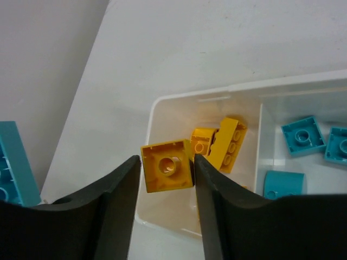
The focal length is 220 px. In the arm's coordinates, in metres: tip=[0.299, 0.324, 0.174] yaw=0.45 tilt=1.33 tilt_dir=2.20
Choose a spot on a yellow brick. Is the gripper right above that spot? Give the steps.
Yellow brick: pixel (167, 165)
Going straight down, the gripper lands at: (167, 159)
Error right in the picture ≈ 0.004 m
Error up in the picture ≈ -0.006 m
Picture right, in the arm's axes = (cos(yaw), sin(yaw)) = (cos(0.45), sin(0.45)) = (0.900, 0.435)
Picture up, in the arm's axes = (-sin(yaw), cos(yaw)) = (-0.435, 0.900)
Move = error right × picture right + error up × picture up = 0.004 × (0.900, 0.435) + (-0.006) × (-0.435, 0.900) = (0.006, -0.004) m
Target = tip + move = (0.299, 0.324) + (0.006, -0.004) = (0.305, 0.320) m
Length of the move = √(0.006² + (-0.004)²) = 0.007 m
Lined up (within 0.02 m)? 0.007 < 0.02, so yes
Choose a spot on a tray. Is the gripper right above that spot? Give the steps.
Tray: pixel (189, 97)
Going straight down, the gripper lands at: (167, 159)
Error right in the picture ≈ -0.015 m (measured parallel to the ground, though from here the point appears right of the landing spot)
Error up in the picture ≈ 0.083 m
Picture right, in the arm's axes = (cos(yaw), sin(yaw)) = (cos(0.45), sin(0.45)) = (0.900, 0.435)
Picture up, in the arm's axes = (-sin(yaw), cos(yaw)) = (-0.435, 0.900)
Move = error right × picture right + error up × picture up = -0.015 × (0.900, 0.435) + 0.083 × (-0.435, 0.900) = (-0.050, 0.068) m
Target = tip + move = (0.299, 0.324) + (-0.050, 0.068) = (0.249, 0.392) m
Length of the move = √((-0.050)² + 0.068²) = 0.084 m
Lined up (within 0.02 m)? 0.084 ≥ 0.02, so no
